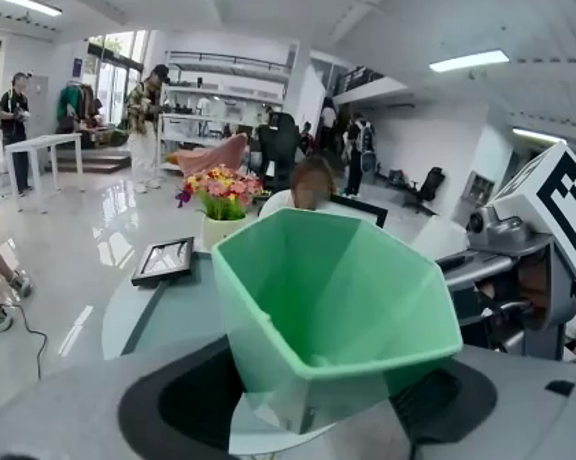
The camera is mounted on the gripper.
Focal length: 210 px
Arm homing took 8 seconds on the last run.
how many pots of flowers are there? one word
One
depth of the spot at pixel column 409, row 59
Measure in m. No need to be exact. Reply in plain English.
It's about 2.5 m away.
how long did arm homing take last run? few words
8 seconds
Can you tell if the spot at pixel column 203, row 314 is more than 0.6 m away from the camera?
nope
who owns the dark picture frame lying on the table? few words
Can't tell from the photo
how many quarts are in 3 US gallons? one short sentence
There are 12 quarts in 3 US gallons.
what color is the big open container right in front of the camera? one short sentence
It's green.
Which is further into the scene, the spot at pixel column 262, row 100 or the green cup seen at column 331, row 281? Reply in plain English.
It would be the spot at pixel column 262, row 100.
